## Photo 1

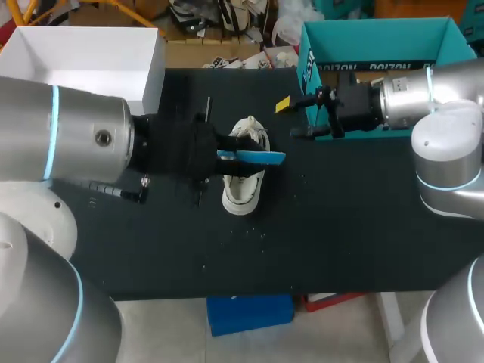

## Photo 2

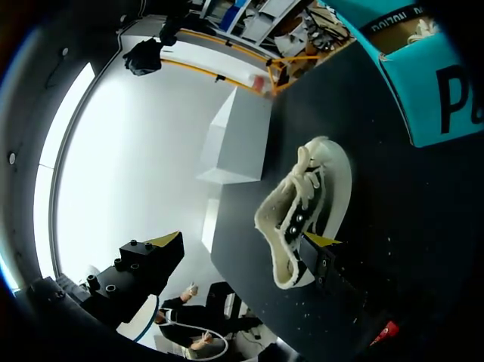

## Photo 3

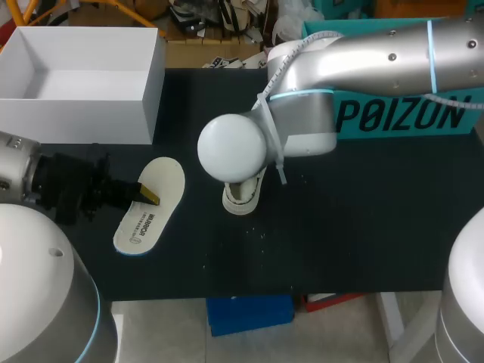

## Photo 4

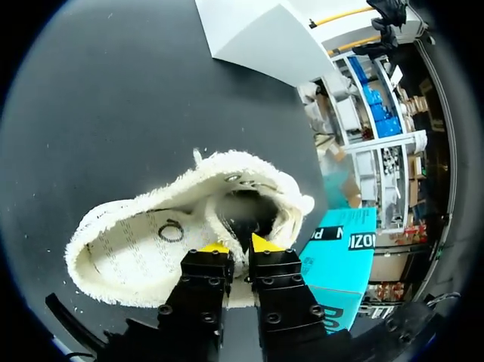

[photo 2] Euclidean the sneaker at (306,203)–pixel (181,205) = 1.505 m
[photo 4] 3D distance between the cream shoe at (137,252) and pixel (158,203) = 0.073 m
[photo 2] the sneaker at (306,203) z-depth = 0.200 m
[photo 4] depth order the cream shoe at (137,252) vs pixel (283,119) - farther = Pixel (283,119)
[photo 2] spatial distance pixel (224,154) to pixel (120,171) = 1.453 m
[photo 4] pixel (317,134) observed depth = 1.422 m
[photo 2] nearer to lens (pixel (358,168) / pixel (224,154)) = Pixel (358,168)
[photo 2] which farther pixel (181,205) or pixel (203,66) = Pixel (203,66)
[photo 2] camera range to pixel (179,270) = 1.418 m
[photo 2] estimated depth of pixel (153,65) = 0.923 m
